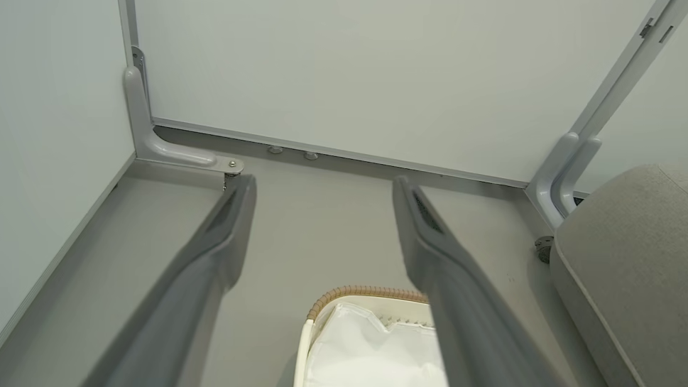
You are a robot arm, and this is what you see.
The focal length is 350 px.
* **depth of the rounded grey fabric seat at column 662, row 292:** 49.6 cm
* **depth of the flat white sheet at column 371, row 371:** 48.7 cm
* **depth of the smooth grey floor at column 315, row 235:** 71.1 cm
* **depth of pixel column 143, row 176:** 71.2 cm
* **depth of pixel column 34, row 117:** 35.3 cm
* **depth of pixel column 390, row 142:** 81.1 cm
